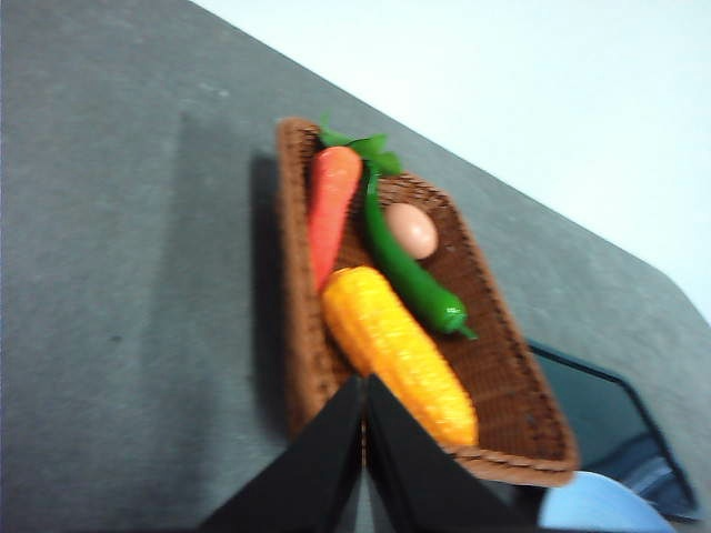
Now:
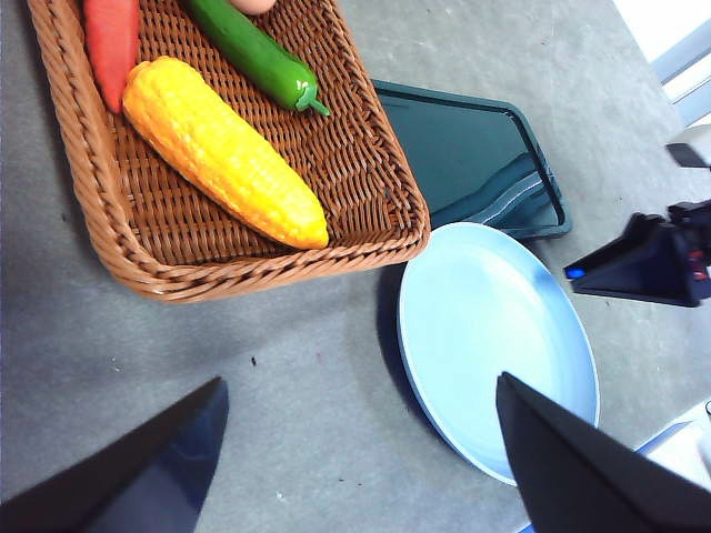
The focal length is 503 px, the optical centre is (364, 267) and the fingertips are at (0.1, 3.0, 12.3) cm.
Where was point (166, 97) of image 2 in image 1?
[361, 293]
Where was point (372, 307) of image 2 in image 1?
out of view
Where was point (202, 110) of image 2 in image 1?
[387, 308]
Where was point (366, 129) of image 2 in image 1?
[509, 356]
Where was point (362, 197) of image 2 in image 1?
[505, 417]
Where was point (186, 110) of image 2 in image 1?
[374, 306]
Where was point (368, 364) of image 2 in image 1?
out of view
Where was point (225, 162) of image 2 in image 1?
[398, 352]
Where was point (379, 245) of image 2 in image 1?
[533, 462]
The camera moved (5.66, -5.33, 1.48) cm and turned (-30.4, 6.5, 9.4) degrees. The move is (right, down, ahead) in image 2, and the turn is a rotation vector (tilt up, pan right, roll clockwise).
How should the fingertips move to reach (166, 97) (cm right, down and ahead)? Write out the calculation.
Same point in image 1: (361, 293)
Lens distortion: small
Corrected for the turn = (361, 293) rotated by (30.4, -6.5, -9.4) degrees = (279, 11)
Parallax in x = 279 - 166 = 113 px
Pixels from centre = 279 - 364 = -85 px
Depth = (focal length * move right - pixels from centre * move ahead) / parallax = (503 * 5.66 - (-85) * 1.48) / 113 = (2846.98 - (-125.8)) / 113 = 2972.78 / 113 = 26.3 cm
Right of the camera = (x - centre x) * depth / focal length = (166 - 364) * 26.3 / 503 = -10.4 cm
Down from the camera = (y - centre y) * depth / focal length = (97 - 267) * 26.3 / 503 = -8.9 cm
Offset = (right, down, depth) - fingertips = (-10.4, -8.9, 26.3) - (0.1, 3.0, 12.3) = (-10.5, -11.9, 14.0) cm
Would closing now pinch that exact spot? no
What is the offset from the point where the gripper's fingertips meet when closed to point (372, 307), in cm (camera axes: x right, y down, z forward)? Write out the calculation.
Same point in image 1: out of view, so can't triangulate
Depth ≈ 35.6 cm
Right of the camera = (x - centre x) * depth / focal length = (372 - 364) * 35.6 / 503 = 0.6 cm
Down from the camera = (y - centre y) * depth / focal length = (307 - 267) * 35.6 / 503 = 2.8 cm
Offset = (right, down, depth) - fingertips = (0.6, 2.8, 35.6) - (0.1, 3.0, 12.3) = (0.5, -0.2, 23.3) cm
Would closing now pinch that exact spot? no
